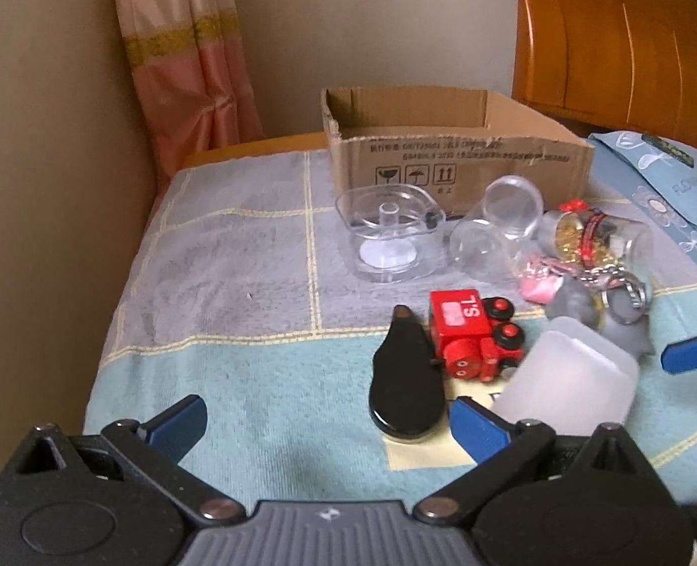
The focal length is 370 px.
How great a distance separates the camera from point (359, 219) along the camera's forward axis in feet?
1.015

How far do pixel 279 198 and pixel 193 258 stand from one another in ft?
0.357

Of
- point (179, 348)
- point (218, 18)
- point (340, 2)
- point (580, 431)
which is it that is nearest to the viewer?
point (580, 431)

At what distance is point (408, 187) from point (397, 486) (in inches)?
8.67

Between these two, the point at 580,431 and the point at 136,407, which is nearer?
the point at 580,431

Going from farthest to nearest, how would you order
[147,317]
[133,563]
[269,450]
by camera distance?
[147,317] → [269,450] → [133,563]

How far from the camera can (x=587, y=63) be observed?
0.692 meters

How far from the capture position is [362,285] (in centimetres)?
25.7

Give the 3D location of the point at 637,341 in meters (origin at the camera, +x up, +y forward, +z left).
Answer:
(-0.030, 0.171, -0.173)

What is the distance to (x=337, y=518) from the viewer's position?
55 mm

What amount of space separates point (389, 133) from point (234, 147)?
214mm

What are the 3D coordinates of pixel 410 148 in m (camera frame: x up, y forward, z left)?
(0.104, 0.273, -0.048)

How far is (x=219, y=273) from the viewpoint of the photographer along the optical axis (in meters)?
0.266

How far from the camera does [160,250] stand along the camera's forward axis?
294mm

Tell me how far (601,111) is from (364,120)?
2.518 feet

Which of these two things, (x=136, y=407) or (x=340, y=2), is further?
(x=340, y=2)

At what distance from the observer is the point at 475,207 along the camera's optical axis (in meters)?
0.317

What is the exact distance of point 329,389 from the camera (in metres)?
0.195

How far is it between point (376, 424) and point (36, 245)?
470 millimetres

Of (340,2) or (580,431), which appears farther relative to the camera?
(340,2)

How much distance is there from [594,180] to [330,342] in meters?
0.422

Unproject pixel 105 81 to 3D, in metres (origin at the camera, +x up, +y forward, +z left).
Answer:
(0.369, 0.484, 0.418)

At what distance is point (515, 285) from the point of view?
0.253 metres
